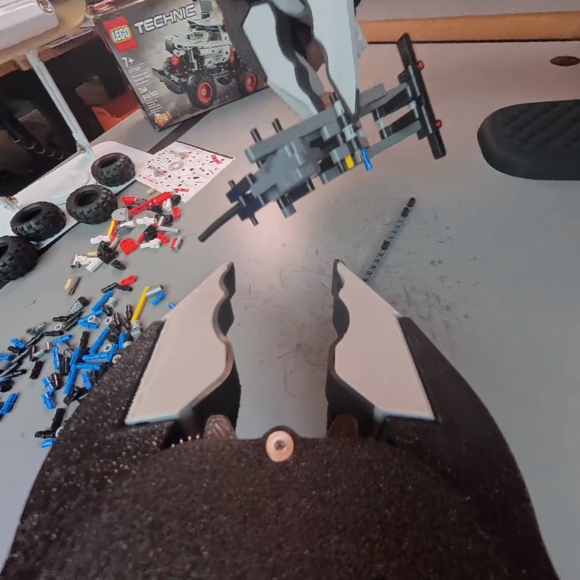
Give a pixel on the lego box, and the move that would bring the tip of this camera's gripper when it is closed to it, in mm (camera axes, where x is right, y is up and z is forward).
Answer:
[175, 59], offset (-177, 343, 225)

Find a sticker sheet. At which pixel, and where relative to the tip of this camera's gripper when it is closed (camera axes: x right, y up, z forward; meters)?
(185, 169), offset (-0.155, 0.164, 0.208)

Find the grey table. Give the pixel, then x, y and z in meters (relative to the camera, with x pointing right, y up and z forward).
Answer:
[439,314], at (0.121, -0.019, 0.197)

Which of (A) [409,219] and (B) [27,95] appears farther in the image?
(B) [27,95]

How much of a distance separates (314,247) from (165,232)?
18.4cm

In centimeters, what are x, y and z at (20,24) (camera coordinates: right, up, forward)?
(-27.0, 26.5, 24.3)

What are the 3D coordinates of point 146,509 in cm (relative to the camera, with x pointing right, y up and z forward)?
(-2.5, -3.9, 4.3)

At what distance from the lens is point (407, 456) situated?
0.051 m

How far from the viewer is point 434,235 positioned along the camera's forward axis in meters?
0.238

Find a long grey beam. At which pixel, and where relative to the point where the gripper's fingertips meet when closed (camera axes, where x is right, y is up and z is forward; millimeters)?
(389,241), offset (92, 30, 74)

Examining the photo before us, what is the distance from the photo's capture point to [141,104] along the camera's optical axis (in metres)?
0.402

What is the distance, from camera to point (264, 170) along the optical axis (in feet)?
0.526

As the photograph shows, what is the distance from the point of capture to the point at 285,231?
0.269 m

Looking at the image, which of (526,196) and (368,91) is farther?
(526,196)

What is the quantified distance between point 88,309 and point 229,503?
0.929 ft

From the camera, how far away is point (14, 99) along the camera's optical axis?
1.229 metres

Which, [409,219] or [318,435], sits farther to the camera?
[409,219]

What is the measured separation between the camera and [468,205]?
0.824 feet

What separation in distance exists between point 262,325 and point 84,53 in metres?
2.140

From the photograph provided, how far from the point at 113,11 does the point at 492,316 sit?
0.566m

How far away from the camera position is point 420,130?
17.4cm
